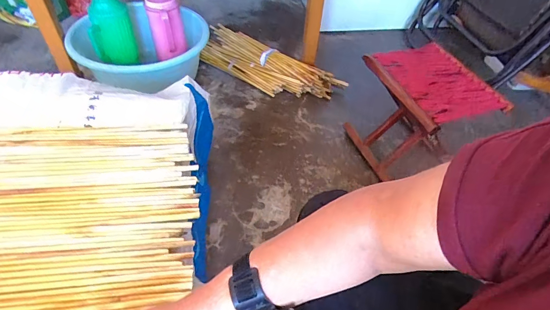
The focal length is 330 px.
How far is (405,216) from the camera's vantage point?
11.20 inches

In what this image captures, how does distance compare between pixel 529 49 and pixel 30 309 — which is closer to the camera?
pixel 30 309

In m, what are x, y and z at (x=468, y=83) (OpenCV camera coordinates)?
(0.519, -0.192, 0.889)

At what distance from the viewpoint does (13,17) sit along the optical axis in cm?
146.9

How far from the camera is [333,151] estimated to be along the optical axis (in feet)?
3.56

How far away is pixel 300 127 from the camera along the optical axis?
1.20 metres

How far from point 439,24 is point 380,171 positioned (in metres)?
1.04

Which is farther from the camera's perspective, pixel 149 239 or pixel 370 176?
pixel 370 176

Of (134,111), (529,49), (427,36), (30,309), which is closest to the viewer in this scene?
(30,309)

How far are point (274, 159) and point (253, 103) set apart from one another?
285mm

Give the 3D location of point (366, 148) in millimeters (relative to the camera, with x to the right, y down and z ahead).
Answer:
(291, -20, 1055)

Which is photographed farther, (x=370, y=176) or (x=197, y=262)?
(x=370, y=176)

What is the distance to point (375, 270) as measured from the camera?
1.156 ft

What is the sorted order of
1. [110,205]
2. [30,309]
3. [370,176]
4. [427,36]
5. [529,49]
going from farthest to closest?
[427,36]
[529,49]
[370,176]
[110,205]
[30,309]

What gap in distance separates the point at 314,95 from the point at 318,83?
0.05 m

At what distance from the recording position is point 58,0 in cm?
147.1

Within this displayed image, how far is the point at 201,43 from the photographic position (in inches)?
48.55

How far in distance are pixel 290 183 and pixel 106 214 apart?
1.855 feet

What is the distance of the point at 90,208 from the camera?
56.5 cm

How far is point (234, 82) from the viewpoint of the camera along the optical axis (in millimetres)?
1328

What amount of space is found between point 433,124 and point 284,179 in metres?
0.45

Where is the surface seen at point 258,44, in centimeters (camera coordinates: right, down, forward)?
(-6.9, -46.6, 139.9)

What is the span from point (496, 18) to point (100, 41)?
154.9 centimetres
